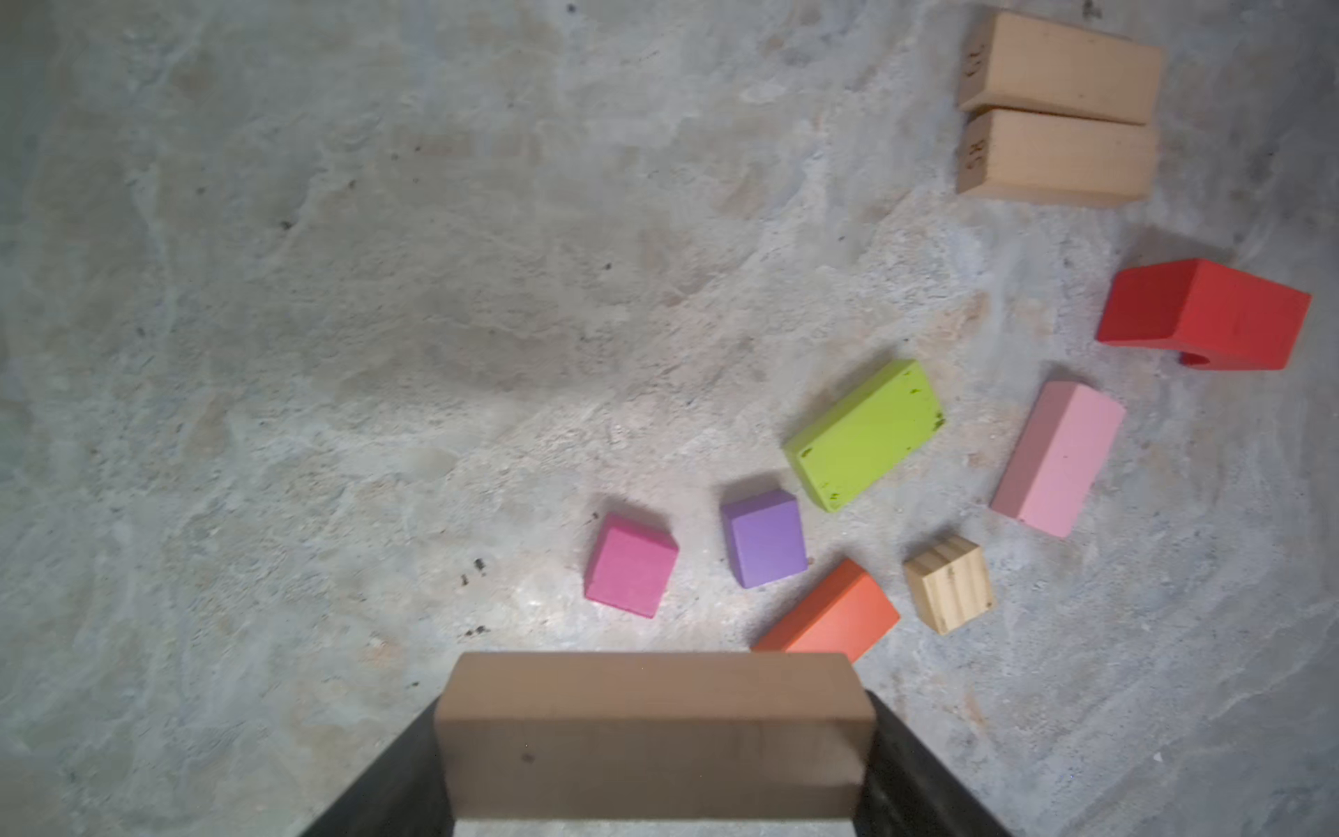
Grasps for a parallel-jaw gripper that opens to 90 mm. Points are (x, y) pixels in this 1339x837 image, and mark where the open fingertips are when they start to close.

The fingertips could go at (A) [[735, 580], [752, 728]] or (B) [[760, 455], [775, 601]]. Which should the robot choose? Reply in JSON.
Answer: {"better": "B", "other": "finger_hits_object"}

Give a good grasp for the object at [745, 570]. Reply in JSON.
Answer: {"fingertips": [[749, 455], [773, 604]]}

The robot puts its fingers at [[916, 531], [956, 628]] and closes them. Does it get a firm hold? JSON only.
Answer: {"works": true}

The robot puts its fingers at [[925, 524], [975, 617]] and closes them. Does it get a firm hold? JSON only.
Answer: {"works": true}

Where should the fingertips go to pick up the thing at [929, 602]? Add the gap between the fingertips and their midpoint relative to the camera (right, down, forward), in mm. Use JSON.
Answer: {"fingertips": [[912, 527], [947, 640]], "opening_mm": 59, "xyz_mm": [132, 60, 217]}

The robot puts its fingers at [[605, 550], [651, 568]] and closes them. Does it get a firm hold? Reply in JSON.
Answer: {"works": false, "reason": "too_narrow"}

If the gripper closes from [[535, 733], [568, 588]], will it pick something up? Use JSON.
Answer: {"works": false, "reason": "finger_hits_object"}

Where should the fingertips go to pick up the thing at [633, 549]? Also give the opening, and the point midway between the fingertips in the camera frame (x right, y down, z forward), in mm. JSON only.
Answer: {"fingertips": [[567, 538], [686, 578]], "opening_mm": 53, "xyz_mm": [-7, 44, 193]}

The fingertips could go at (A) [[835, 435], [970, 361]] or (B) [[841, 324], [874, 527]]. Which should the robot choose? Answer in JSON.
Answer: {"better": "B", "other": "finger_hits_object"}

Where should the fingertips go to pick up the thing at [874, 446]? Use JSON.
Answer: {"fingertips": [[826, 378], [884, 483]]}

